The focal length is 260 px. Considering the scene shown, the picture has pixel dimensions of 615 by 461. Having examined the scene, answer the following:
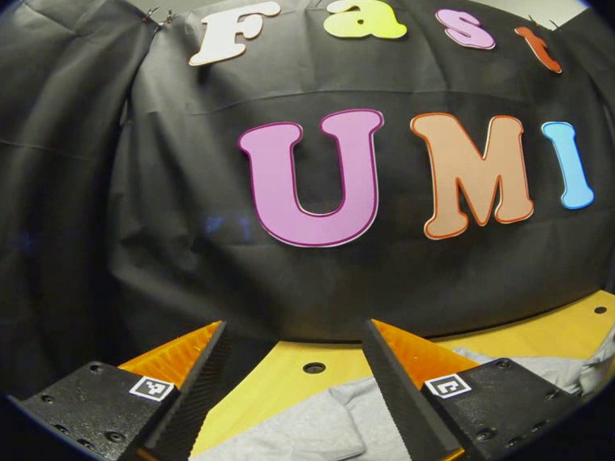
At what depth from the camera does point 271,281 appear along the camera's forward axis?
588 mm

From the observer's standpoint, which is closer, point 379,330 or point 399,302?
point 379,330

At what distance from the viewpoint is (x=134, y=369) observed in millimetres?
76

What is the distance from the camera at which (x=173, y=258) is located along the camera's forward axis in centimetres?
58.8

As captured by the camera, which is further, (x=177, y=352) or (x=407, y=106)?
(x=407, y=106)

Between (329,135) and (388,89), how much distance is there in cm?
20.1

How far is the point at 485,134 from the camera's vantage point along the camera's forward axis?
0.466 metres

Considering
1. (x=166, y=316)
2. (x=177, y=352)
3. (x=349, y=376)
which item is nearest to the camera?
(x=177, y=352)

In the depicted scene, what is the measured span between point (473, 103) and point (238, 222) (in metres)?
0.664

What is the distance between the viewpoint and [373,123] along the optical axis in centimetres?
47.4

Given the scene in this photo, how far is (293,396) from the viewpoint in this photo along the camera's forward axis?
411mm

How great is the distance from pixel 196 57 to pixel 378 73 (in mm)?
528

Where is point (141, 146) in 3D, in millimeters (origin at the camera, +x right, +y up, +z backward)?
(-449, 250, -561)

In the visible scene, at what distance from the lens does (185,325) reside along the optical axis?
0.589 meters

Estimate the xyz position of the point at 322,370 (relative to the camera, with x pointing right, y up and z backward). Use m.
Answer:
(0.038, -0.360, -0.506)

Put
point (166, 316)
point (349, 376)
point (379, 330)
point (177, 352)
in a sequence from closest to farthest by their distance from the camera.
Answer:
1. point (177, 352)
2. point (379, 330)
3. point (349, 376)
4. point (166, 316)

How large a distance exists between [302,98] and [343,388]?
2.323 feet

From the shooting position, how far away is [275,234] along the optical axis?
0.568 metres

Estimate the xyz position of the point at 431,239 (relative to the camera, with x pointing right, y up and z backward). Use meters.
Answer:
(0.268, -0.026, -0.518)

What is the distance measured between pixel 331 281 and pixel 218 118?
522 mm

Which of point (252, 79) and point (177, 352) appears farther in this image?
point (252, 79)

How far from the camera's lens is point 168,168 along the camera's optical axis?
1.889ft

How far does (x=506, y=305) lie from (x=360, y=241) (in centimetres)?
44.5
